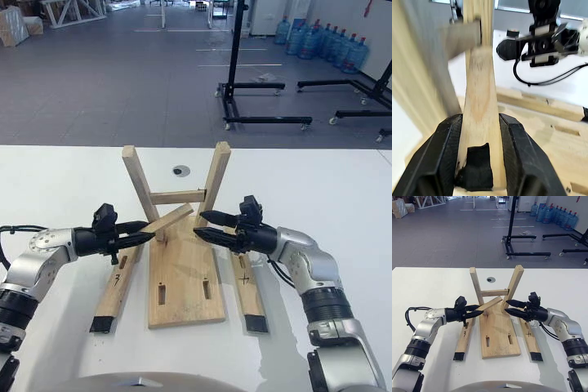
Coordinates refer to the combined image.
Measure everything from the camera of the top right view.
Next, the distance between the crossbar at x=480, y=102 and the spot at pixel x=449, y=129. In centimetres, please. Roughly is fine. 4 centimetres.
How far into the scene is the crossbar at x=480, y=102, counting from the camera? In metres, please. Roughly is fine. 0.10 metres.
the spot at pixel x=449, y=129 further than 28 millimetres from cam Yes.
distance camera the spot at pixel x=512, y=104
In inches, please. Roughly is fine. 10 inches.
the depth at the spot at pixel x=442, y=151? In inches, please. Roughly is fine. 2 inches.
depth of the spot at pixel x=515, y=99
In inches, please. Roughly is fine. 10 inches.
